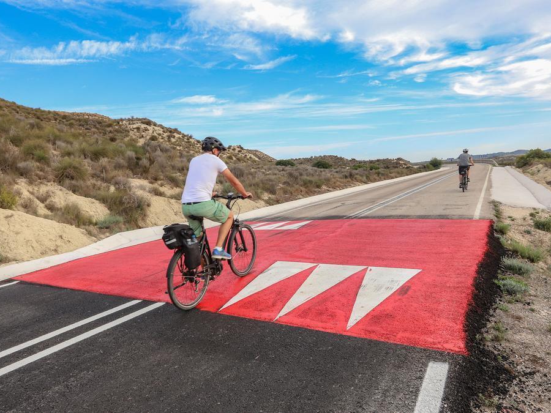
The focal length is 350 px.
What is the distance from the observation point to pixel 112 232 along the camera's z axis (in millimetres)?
11028

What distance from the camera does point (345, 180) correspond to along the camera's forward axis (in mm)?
33330

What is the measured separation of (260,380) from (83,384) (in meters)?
1.57

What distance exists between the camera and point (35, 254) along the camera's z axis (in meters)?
8.41

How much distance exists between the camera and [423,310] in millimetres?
4201

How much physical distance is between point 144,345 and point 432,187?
22.5 metres

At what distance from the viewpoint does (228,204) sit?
5.61 metres

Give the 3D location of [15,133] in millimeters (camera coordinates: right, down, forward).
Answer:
(-12254, -3460, 15966)

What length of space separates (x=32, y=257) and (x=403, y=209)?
11.7m

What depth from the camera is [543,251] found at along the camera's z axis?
22.7ft

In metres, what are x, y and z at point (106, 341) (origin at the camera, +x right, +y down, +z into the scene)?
(-1.89, 1.52, 3.83)

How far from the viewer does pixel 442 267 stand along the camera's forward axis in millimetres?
5748

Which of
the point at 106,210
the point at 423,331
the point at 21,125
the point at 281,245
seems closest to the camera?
the point at 423,331

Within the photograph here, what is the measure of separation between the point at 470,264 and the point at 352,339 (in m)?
3.23

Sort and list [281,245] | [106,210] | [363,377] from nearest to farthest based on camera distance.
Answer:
[363,377] → [281,245] → [106,210]

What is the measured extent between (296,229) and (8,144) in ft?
41.9

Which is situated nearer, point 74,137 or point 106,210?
point 106,210

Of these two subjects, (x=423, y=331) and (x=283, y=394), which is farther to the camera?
(x=423, y=331)

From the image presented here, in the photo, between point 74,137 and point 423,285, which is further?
point 74,137

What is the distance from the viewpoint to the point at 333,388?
2.82 meters

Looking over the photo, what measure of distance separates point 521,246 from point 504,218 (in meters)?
3.89

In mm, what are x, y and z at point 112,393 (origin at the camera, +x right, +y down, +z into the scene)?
(-1375, 1576, 2878)

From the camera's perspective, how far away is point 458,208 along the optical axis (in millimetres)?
12309
